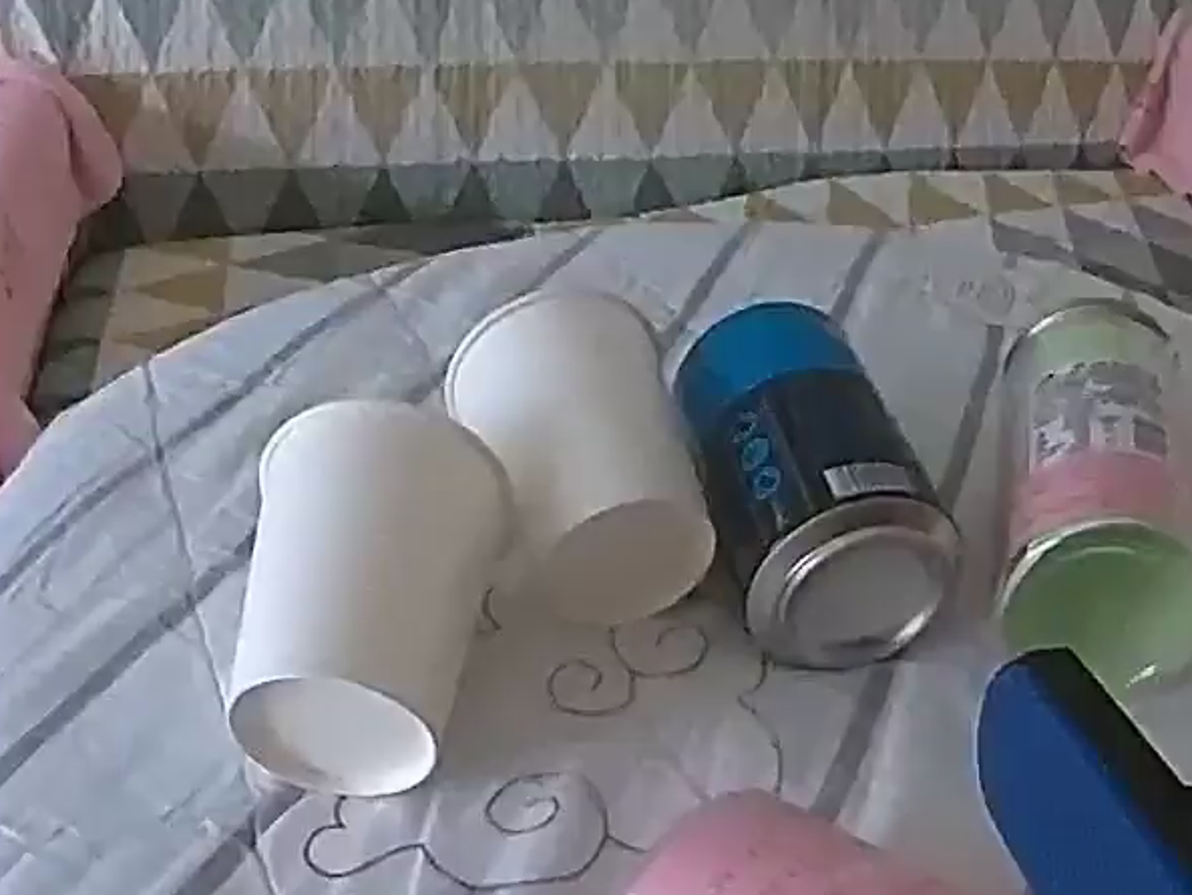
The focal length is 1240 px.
The can at (839, 544) measures 6.0 cm across.
In reality, the white paper cup at (380, 535) is 5.9 cm wide.
Tip to tip, the white paper cup at (380, 535) measures about 10.5 cm.
